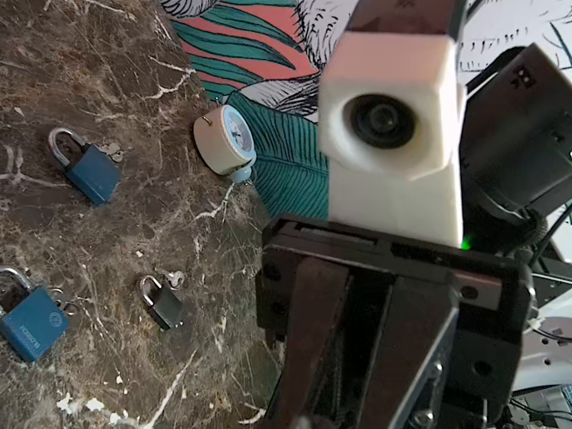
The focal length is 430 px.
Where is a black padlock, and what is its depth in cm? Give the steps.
Pixel: (162, 301)
Edges: (142, 278), (180, 324)
Apparent span = √((180 - 142)² + (324 - 278)²) = 60 px
Real span ≈ 5.7 cm
Distance from the camera = focal length × real span / apparent span = 430 × 5.7 / 60 = 40.9 cm
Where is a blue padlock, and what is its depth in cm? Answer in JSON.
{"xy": [95, 172], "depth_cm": 39.4}
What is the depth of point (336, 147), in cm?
12.9
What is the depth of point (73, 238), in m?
0.363
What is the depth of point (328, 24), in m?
0.697
